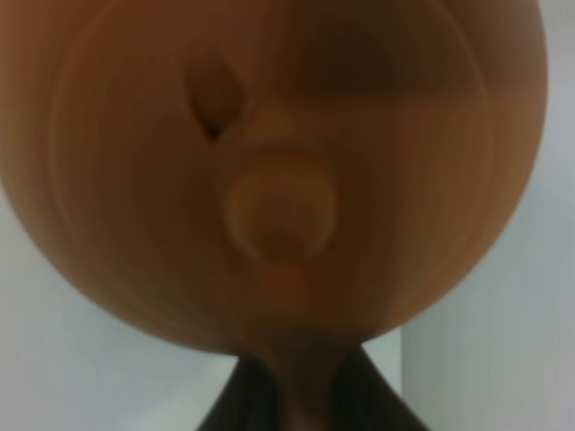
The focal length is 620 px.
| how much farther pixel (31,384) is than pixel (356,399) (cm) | 6.4 |
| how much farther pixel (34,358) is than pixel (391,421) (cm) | 6.9 |
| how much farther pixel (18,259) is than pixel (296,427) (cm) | 4.0 |
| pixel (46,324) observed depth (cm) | 15.6 |
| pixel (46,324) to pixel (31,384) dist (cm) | 1.6 |
